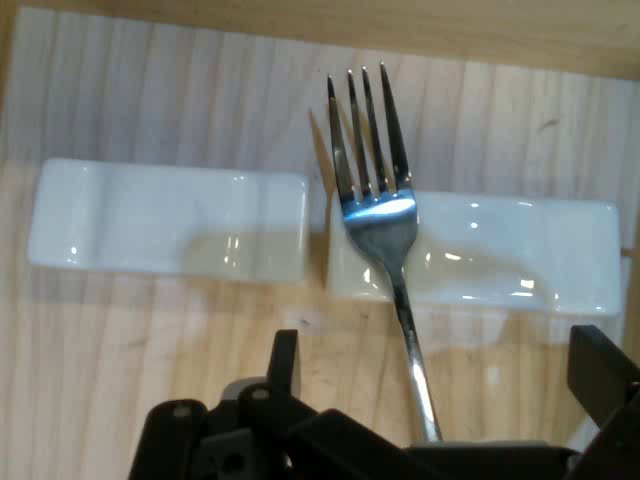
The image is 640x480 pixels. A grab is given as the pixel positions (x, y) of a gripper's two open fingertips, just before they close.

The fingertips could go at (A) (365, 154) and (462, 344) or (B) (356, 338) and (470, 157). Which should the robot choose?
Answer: B

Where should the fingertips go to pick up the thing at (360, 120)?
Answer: [[350, 329], [513, 167]]

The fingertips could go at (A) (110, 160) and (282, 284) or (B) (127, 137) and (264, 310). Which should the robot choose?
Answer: B

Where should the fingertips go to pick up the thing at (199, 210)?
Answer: [[174, 302], [186, 141]]

